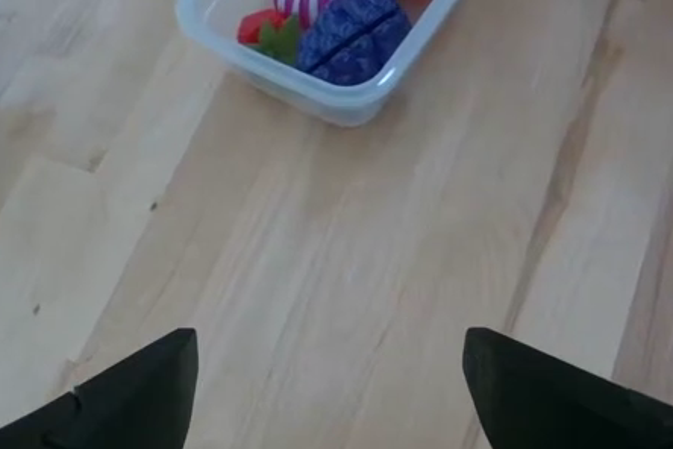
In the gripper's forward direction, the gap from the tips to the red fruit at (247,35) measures 18.4 centimeters.
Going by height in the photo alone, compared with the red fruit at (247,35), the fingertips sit lower.
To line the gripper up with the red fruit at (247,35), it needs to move 3.3 centimeters to the left.
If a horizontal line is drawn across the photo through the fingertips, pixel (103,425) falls below it.
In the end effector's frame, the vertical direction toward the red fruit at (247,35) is up.
